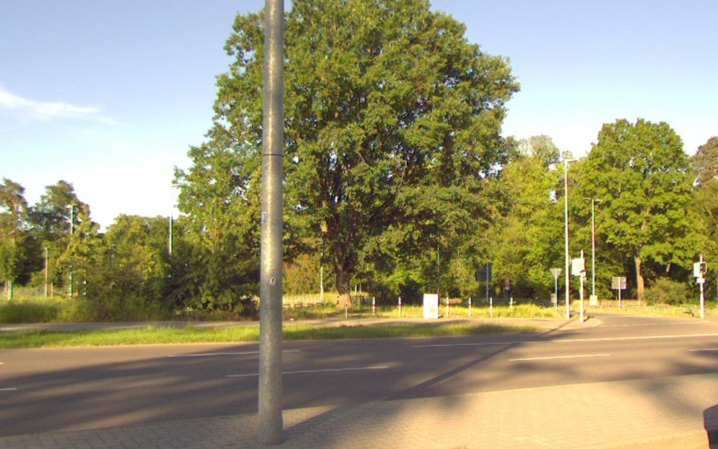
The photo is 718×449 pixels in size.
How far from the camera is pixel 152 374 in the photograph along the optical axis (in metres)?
9.51

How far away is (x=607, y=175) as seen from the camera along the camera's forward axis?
7734 centimetres

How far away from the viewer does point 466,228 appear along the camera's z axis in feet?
133

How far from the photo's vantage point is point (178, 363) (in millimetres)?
11071

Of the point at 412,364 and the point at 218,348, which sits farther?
the point at 218,348

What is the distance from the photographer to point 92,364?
10813 millimetres

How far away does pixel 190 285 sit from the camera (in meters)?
26.2

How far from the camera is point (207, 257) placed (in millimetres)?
26143

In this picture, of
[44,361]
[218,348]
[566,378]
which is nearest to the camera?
[566,378]

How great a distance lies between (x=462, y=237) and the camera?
43764mm

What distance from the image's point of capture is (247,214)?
29.8 metres

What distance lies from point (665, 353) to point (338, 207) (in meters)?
34.4

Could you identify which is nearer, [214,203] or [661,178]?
[214,203]

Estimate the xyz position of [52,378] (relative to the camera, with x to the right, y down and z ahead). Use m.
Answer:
(-4.28, 2.06, 9.08)

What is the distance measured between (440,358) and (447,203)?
87.0 feet

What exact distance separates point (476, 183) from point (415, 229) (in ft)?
29.0

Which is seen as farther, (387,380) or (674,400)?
(387,380)

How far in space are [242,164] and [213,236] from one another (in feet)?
40.2

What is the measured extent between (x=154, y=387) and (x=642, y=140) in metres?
77.7

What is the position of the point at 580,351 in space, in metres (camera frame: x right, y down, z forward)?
(4.64, 2.57, 14.01)

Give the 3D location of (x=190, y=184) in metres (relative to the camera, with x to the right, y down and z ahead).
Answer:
(-10.45, -2.32, 41.12)

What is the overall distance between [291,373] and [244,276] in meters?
18.1

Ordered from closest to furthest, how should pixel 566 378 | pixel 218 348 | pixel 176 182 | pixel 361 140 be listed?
1. pixel 566 378
2. pixel 218 348
3. pixel 176 182
4. pixel 361 140
